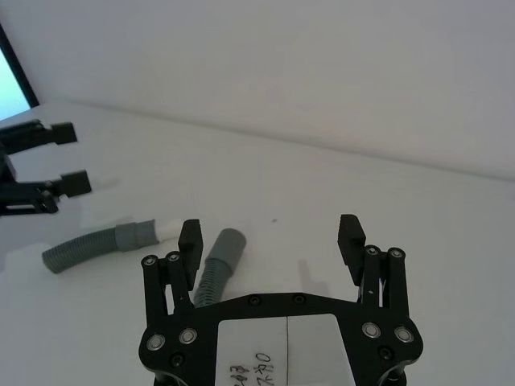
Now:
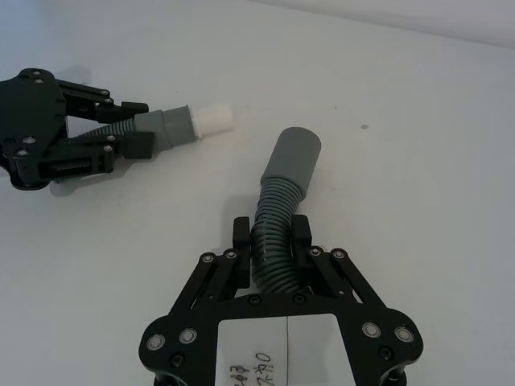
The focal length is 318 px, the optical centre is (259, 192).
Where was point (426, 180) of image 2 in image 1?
[310, 265]
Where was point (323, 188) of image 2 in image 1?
[241, 275]
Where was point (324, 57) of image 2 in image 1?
[250, 181]
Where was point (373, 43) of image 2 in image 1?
[284, 169]
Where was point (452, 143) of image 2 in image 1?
[329, 239]
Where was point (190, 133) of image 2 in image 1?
[153, 239]
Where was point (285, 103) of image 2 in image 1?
[220, 215]
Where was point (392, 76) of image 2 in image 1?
[294, 193]
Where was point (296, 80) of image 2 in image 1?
[229, 199]
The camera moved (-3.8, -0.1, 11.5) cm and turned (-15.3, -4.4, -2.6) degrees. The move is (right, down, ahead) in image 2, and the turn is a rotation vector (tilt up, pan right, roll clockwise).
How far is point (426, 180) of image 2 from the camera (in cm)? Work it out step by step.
In image 1: (310, 265)
Lens distortion: small
With the camera's turn undone = (310, 265) rotated by (15.3, 4.4, 2.6) degrees = (332, 182)
Parallax in x = 332 - 426 = -94 px
Pixels from centre = 332 - 259 = 73 px
Depth = (focal length * move right - pixels from centre * move ahead) / parallax = (318 * (-3.8) - 73 * 11.5) / (-94) = (-1208.4 - 839.5) / (-94) = -2047.9 / (-94) = 21.8 cm
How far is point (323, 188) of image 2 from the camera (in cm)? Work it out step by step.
In image 1: (241, 275)
Lens distortion: small
With the camera's turn undone = (241, 275) rotated by (15.3, 4.4, 2.6) degrees = (264, 188)
Parallax in x = 264 - 323 = -59 px
Pixels from centre = 264 - 259 = 5 px
Depth = (focal length * move right - pixels from centre * move ahead) / parallax = (318 * (-3.8) - 5 * 11.5) / (-59) = (-1208.4 - 57.5) / (-59) = -1265.9 / (-59) = 21.5 cm
